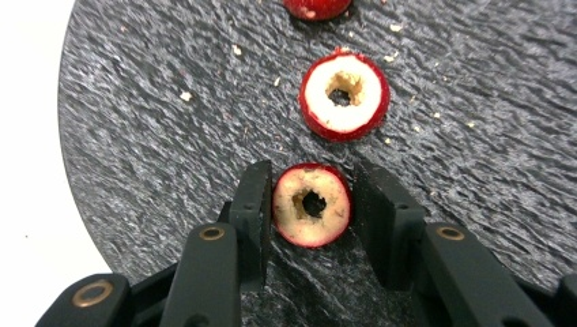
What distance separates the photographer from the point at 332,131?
98 millimetres

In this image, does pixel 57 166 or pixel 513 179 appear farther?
pixel 57 166

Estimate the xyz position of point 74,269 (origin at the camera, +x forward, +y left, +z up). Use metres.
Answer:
(0.148, 0.108, -0.053)

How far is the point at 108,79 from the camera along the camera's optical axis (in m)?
0.126

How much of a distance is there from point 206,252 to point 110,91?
0.101 meters

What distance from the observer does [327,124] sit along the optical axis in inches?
3.85

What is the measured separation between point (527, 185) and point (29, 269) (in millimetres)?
225

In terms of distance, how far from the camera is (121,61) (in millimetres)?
127

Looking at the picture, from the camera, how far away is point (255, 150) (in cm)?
12.2

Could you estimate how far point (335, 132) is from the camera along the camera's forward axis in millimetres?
99

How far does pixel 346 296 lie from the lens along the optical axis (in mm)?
107

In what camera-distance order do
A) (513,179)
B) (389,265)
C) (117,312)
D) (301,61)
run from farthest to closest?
(301,61)
(513,179)
(389,265)
(117,312)

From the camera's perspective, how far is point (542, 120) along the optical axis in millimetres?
96

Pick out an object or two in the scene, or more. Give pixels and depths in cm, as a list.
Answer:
- plate [150, 135]: 12.7 cm

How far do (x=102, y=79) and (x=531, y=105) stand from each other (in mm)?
164

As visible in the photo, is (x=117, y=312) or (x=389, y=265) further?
(x=389, y=265)

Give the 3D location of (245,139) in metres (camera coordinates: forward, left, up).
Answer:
(0.123, 0.018, 0.010)

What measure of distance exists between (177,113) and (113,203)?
4.6 centimetres
